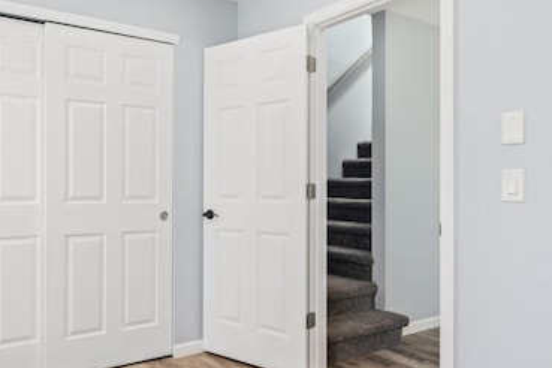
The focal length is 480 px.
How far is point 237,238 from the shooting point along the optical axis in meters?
3.09

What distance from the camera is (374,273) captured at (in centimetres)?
378

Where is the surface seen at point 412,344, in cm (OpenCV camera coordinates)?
(94, 114, 360)

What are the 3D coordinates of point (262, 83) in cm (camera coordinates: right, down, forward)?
(-9, -62, 300)

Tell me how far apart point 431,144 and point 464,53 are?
1.98 metres

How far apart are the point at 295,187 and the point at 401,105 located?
1451 millimetres

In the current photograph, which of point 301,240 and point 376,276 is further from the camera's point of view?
point 376,276

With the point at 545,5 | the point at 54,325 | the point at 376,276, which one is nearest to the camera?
the point at 545,5

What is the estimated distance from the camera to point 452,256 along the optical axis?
221cm

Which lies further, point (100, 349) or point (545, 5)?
point (100, 349)

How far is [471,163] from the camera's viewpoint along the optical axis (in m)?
2.16

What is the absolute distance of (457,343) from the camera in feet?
7.19

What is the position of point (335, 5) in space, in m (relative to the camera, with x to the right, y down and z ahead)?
(0.31, -0.98, 2.75)

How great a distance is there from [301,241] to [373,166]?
1.25 meters

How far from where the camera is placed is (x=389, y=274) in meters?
3.73

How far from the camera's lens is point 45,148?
8.42ft

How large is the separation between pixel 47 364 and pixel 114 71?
1.76m

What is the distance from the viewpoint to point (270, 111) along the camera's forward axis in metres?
2.96

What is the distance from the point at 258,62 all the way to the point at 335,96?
2185mm

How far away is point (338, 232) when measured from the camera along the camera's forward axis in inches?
164

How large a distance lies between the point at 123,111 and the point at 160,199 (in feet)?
2.01

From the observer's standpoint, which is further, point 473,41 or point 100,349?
point 100,349

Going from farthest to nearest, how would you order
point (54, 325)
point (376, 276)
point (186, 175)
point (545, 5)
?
1. point (376, 276)
2. point (186, 175)
3. point (54, 325)
4. point (545, 5)
